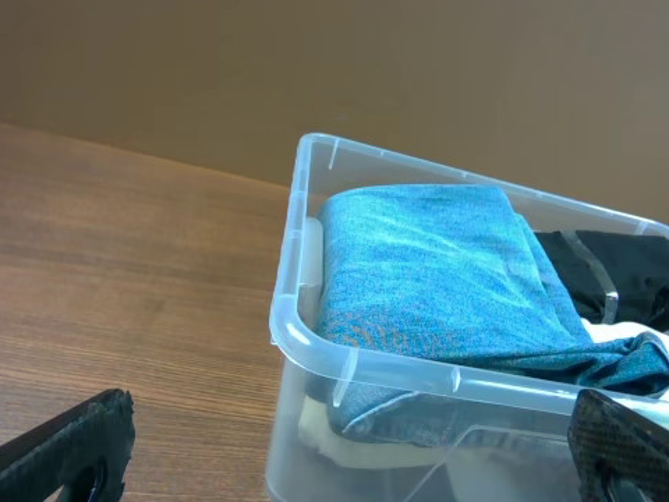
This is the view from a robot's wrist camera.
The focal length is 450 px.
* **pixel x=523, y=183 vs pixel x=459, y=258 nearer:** pixel x=459, y=258
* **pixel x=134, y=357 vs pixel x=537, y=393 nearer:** pixel x=537, y=393
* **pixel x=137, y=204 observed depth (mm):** 482
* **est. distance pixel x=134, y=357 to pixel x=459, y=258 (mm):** 230
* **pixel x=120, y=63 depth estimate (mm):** 527
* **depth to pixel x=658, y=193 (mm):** 634
